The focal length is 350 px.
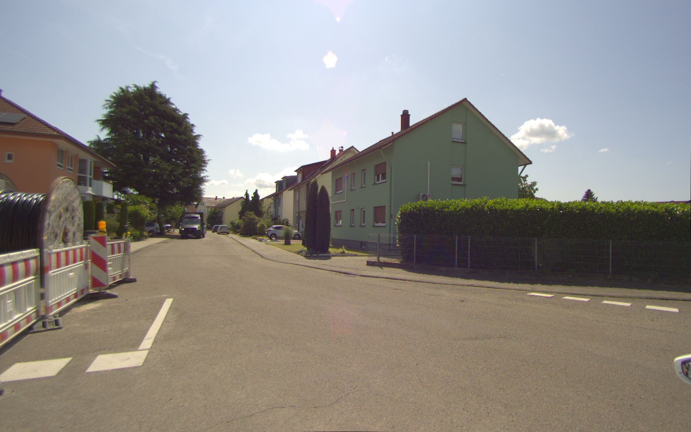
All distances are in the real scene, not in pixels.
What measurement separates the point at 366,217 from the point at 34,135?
22.3 metres

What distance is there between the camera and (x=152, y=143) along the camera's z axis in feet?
140

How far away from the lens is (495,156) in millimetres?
24621

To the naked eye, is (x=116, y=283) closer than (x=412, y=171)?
Yes

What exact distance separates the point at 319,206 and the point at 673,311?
45.8ft

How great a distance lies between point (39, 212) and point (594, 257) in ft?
48.7

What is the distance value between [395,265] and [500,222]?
394cm

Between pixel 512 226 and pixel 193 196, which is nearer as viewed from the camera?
pixel 512 226

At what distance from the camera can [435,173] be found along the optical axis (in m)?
22.8

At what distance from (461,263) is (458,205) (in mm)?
1944

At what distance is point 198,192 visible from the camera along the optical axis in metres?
51.1

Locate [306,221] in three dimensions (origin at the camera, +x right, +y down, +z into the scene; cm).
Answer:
(-216, 13, 1850)

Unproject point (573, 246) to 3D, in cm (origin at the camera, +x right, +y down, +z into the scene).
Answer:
(741, 89, 1165)

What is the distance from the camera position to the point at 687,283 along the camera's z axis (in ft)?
34.3

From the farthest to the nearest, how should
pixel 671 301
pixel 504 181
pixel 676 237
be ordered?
1. pixel 504 181
2. pixel 676 237
3. pixel 671 301

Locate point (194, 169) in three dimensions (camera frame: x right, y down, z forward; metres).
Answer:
(-19.93, -6.16, 46.00)

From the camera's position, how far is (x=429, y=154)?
74.2 ft

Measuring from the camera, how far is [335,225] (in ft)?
101

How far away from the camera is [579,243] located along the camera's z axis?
1160 cm

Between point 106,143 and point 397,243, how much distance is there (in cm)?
4425

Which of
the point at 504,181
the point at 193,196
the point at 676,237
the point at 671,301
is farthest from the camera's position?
the point at 193,196

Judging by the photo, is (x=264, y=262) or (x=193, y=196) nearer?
(x=264, y=262)

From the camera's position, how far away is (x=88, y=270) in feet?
23.7
